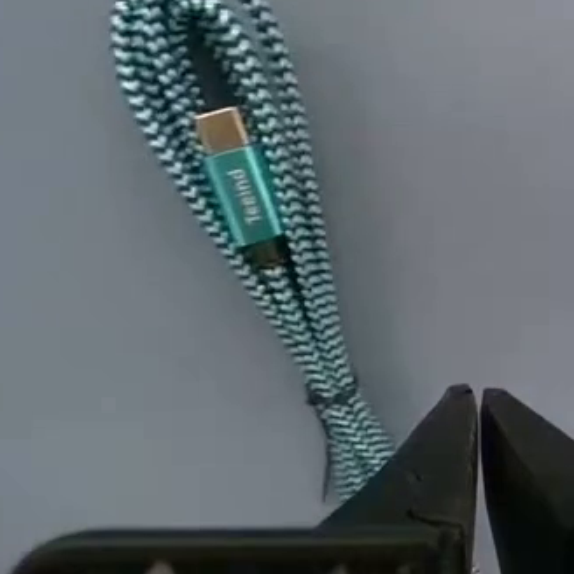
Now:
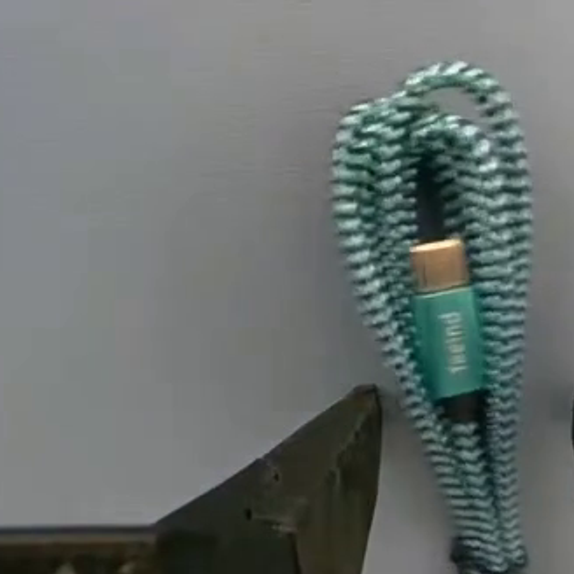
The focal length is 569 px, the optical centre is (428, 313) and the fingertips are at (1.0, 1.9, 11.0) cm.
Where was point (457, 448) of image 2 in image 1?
[270, 292]
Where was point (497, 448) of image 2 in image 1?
[304, 288]
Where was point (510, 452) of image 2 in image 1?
[321, 290]
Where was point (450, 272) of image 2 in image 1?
[230, 135]
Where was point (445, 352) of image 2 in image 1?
[239, 205]
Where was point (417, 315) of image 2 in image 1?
[210, 174]
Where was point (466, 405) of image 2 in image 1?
[267, 252]
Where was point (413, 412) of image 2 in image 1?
[230, 262]
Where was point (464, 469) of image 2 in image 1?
[280, 310]
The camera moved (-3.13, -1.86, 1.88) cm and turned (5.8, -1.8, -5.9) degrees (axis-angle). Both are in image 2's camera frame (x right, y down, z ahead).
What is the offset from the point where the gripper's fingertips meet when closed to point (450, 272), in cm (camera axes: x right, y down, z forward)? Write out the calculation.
In image 1: (230, 135)
Lens distortion: small
With the camera's turn undone = (230, 135) rotated by (-5.8, 1.8, 5.9) degrees = (271, 180)
Disparity in x = 271 - 450 = -179 px
Pixels from centre = 271 - 428 = -157 px
Depth = (focal length * move right - pixels from centre * move ahead) / disparity = (569 * (-3.13) - (-157) * 1.88) / (-179) = (-1780.97 - (-295.16)) / (-179) = -1485.81 / (-179) = 8.3 cm
Right of the camera = (x - centre x) * depth / focal length = (450 - 428) * 8.3 / 569 = 0.3 cm
Down from the camera = (y - centre y) * depth / focal length = (272 - 313) * 8.3 / 569 = -0.6 cm
From the fingertips = (right, down, depth) - fingertips = (0.3, -0.6, 8.3) - (1.0, 1.9, 11.0) = (-0.7, -2.5, -2.7) cm
Between the fingers? no
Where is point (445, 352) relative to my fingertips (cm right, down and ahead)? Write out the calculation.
In image 1: (239, 205)
Lens distortion: small
With the camera's turn undone = (239, 205) rotated by (-5.8, 1.8, 5.9) degrees = (270, 247)
Disparity in x = 270 - 445 = -175 px
Pixels from centre = 270 - 428 = -158 px
Depth = (focal length * move right - pixels from centre * move ahead) / disparity = (569 * (-3.13) - (-158) * 1.88) / (-175) = (-1780.97 - (-297.04)) / (-175) = -1483.93 / (-175) = 8.5 cm
Right of the camera = (x - centre x) * depth / focal length = (445 - 428) * 8.5 / 569 = 0.3 cm
Down from the camera = (y - centre y) * depth / focal length = (352 - 313) * 8.5 / 569 = 0.6 cm
From the fingertips = (right, down, depth) - fingertips = (0.3, 0.6, 8.5) - (1.0, 1.9, 11.0) = (-0.7, -1.3, -2.5) cm
Between the fingers? no
